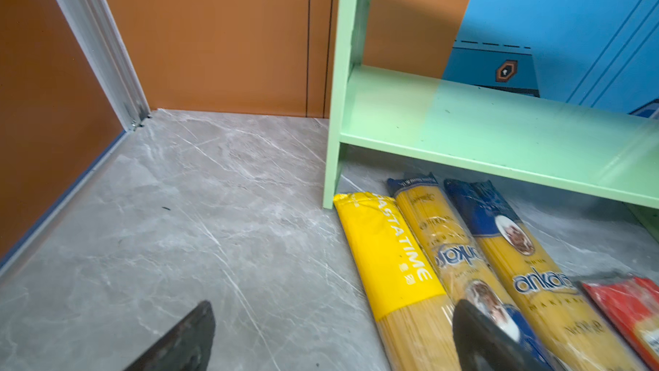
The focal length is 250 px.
Hauling the yellow spaghetti pack @ (x=592, y=354) over to the yellow-ended spaghetti pack @ (x=410, y=301), which side of the yellow spaghetti pack @ (x=592, y=354) is the leading side, left or right?
Answer:
left
If the yellow-ended spaghetti pack @ (x=410, y=301) is towed to the left on screen, is it being pulled toward the yellow spaghetti pack @ (x=592, y=354)?
Answer:
no
